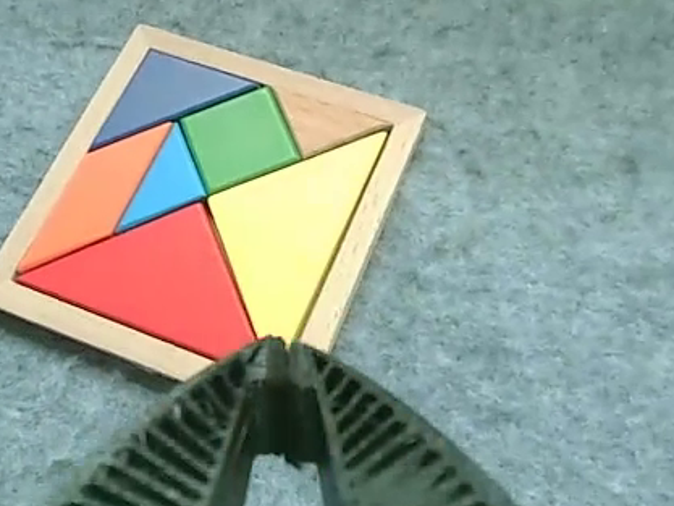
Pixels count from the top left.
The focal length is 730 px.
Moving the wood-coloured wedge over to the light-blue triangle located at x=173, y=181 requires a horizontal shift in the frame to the left.
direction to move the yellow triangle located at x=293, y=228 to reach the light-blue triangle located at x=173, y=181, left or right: left
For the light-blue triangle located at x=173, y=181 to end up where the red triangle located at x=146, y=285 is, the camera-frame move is 6 millimeters to the left, 36 millimeters down and 16 millimeters back.
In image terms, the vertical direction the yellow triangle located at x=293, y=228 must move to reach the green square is up.
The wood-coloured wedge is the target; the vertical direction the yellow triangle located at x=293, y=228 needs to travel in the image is up.
